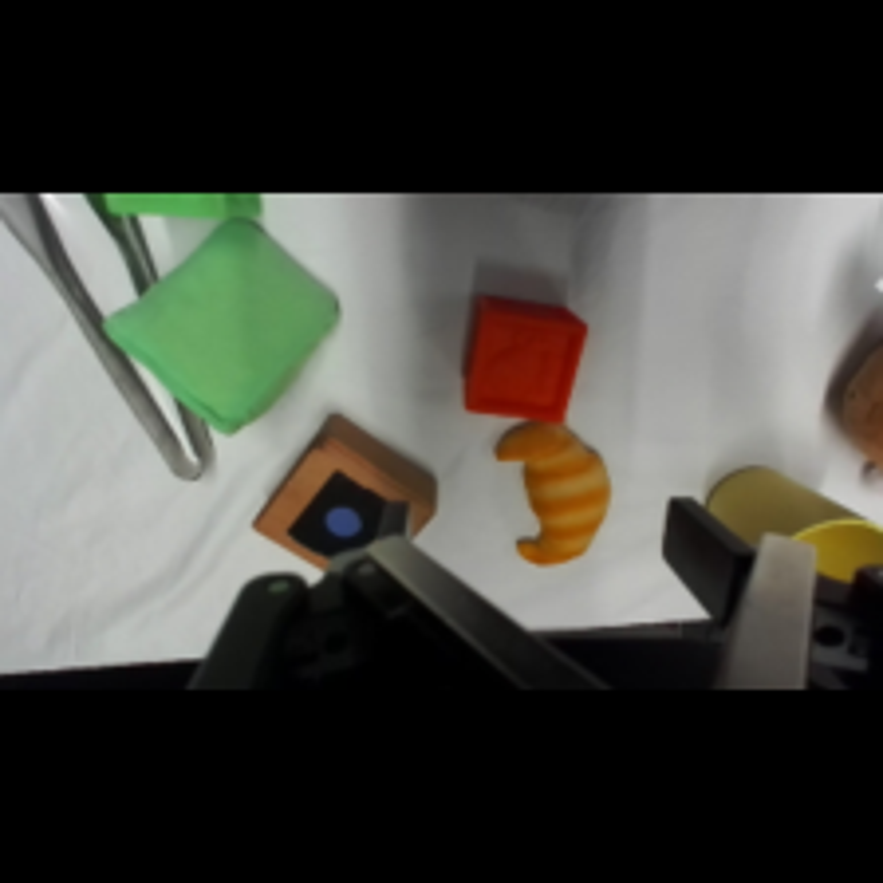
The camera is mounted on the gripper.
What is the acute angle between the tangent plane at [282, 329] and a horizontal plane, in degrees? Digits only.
41

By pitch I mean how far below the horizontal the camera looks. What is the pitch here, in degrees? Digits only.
67

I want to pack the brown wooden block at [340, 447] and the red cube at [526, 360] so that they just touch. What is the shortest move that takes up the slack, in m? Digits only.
0.066

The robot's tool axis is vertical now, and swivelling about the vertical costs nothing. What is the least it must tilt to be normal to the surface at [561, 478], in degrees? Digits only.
12

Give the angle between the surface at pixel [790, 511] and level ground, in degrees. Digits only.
89

